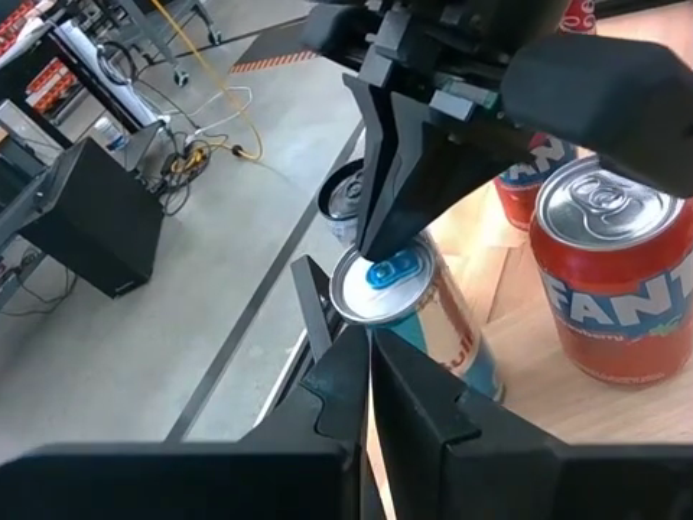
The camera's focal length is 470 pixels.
How far into the scene is the blue-tabbed can near 397,296, counting from the camera? (in cm) A rough figure will do. 20
how much further back is point 166,429 compared to point 417,194
(in cm) A rough figure will do. 145
Tell me how far into the scene point 146,46 sits, measured from the camera. (in cm) A rough figure will do. 391
How far is it from point 417,194 over to the blue-tabbed can near 397,296? (in cm) A rough figure will do. 4
How far do you reckon point 298,315 is from point 124,275? (in cm) A rough figure will do. 106
How far from point 146,46 is point 59,243? (in cm) A rough figure will do. 260
depth of point 298,315
(in cm) A rough figure will do. 167
